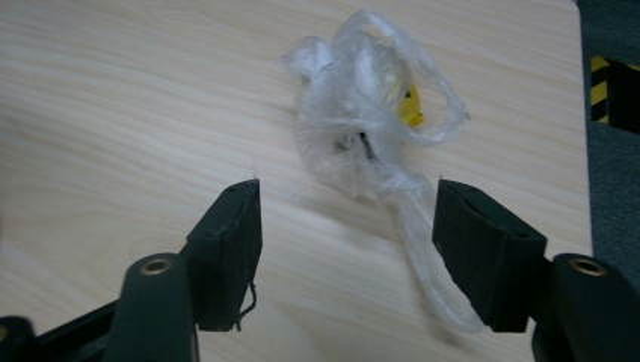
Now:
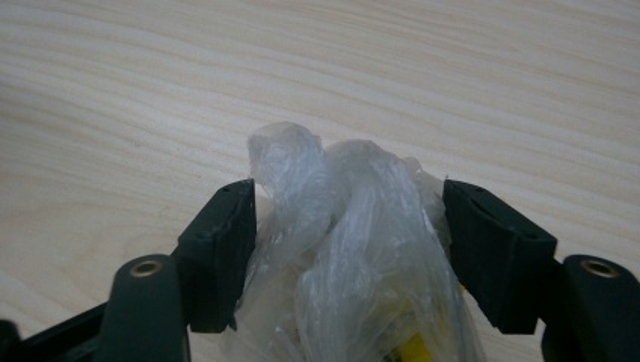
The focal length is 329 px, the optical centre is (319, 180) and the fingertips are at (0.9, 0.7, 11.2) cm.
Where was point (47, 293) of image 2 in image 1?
[73, 282]
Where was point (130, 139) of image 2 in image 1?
[139, 163]
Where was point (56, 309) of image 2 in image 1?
[80, 295]
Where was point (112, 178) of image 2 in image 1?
[124, 194]
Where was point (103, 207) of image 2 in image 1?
[116, 217]
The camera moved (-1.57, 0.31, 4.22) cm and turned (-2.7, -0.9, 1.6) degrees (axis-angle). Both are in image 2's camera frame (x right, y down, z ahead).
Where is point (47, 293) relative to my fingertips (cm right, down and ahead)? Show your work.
In image 1: (73, 282)
Lens distortion: small
Without the rotation = (73, 282) rotated by (2.7, 0.9, -1.6) degrees = (87, 271)
Parallax in x = 87 − 47 = 40 px
Pixels from centre = 87 − 319 = -232 px
Depth = (focal length × move right − pixels from centre × move ahead) ÷ parallax = (329 × (-1.57) − (-232) × 4.22) ÷ 40 = (-516.53 − (-979.04)) ÷ 40 = 462.51 ÷ 40 = 11.6 cm
Right of the camera = (x − centre x) × depth ÷ focal length = (47 − 319) × 11.6 ÷ 329 = -9.6 cm
Down from the camera = (y − centre y) × depth ÷ focal length = (293 − 180) × 11.6 ÷ 329 = 4.0 cm
From the fingertips = (right, down, depth) − fingertips = (-9.6, 4.0, 11.6) − (0.9, 0.7, 11.2) = (-10.5, 3.3, 0.4) cm
Would closing now pinch that exact spot? no
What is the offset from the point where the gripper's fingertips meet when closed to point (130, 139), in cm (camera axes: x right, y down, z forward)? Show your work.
In image 1: (139, 163)
Lens distortion: small
Without the rotation = (139, 163) rotated by (2.7, 0.9, -1.6) degrees = (144, 153)
Parallax in x = 144 − 130 = 14 px
Pixels from centre = 144 − 319 = -175 px
Depth = (focal length × move right − pixels from centre × move ahead) ÷ parallax = (329 × (-1.57) − (-175) × 4.22) ÷ 14 = (-516.53 − (-738.5)) ÷ 14 = 221.97 ÷ 14 = 15.9 cm
Right of the camera = (x − centre x) × depth ÷ focal length = (130 − 319) × 15.9 ÷ 329 = -9.1 cm
Down from the camera = (y − centre y) × depth ÷ focal length = (139 − 180) × 15.9 ÷ 329 = -2.0 cm
From the fingertips = (right, down, depth) − fingertips = (-9.1, -2.0, 15.9) − (0.9, 0.7, 11.2) = (-10.0, -2.7, 4.7) cm
Would closing now pinch that exact spot? no
